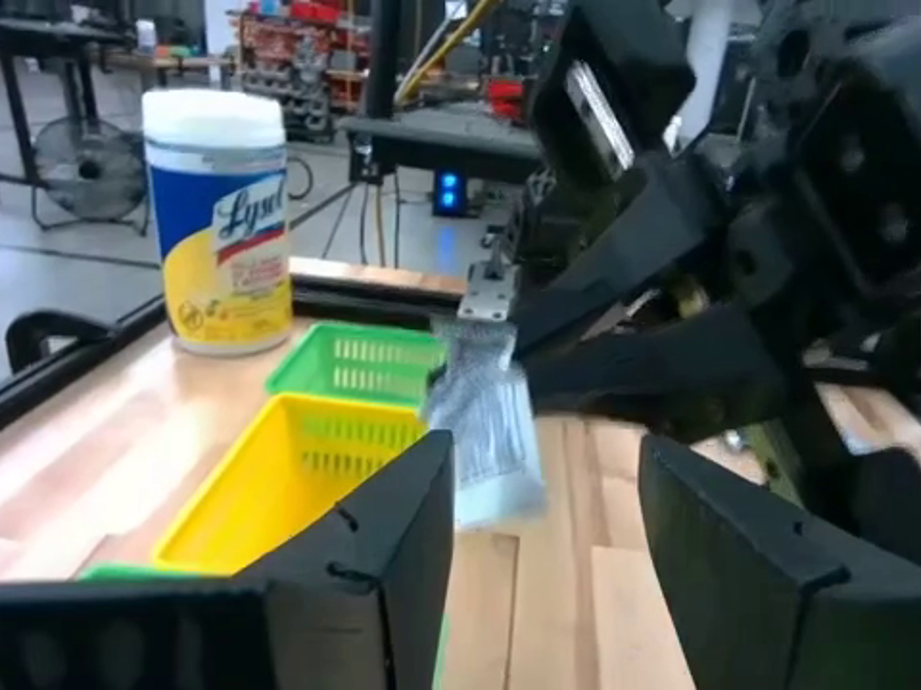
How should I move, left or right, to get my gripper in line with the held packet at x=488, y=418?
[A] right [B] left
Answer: [B]
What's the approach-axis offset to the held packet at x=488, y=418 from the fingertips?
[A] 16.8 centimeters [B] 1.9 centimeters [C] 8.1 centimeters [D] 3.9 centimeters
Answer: [B]
